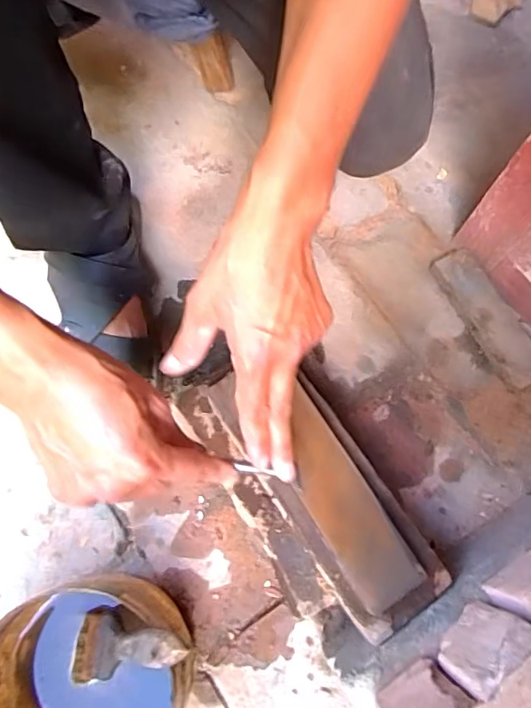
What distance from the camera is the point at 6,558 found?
50.3cm

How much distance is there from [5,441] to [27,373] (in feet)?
0.892

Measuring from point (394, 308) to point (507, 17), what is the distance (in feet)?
1.566

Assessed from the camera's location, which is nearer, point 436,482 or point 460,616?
point 460,616

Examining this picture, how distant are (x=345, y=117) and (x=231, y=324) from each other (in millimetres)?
149

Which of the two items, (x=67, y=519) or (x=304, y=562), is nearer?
(x=304, y=562)

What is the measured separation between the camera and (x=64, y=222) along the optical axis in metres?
0.389

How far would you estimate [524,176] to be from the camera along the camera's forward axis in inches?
18.67

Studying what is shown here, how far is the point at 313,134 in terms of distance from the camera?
1.053ft

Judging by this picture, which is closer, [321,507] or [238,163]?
[321,507]

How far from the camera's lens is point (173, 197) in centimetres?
63.4

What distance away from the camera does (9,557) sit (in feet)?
1.651

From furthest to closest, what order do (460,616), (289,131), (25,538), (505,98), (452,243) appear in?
(505,98)
(452,243)
(25,538)
(460,616)
(289,131)

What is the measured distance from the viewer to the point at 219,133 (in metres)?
0.662

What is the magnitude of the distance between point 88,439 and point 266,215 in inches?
6.91

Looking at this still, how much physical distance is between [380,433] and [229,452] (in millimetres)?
163

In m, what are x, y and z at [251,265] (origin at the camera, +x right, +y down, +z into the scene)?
(-0.009, -0.057, 0.340)

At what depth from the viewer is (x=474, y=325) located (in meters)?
0.572

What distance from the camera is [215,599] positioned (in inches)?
19.53

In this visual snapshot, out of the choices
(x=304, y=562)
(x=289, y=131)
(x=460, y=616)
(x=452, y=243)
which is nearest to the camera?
(x=289, y=131)

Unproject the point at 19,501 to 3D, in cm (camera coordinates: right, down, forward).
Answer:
(-24.3, 14.6, 52.0)

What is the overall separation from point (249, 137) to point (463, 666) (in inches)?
23.27

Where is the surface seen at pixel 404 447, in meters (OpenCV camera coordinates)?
(0.143, 0.097, 0.541)
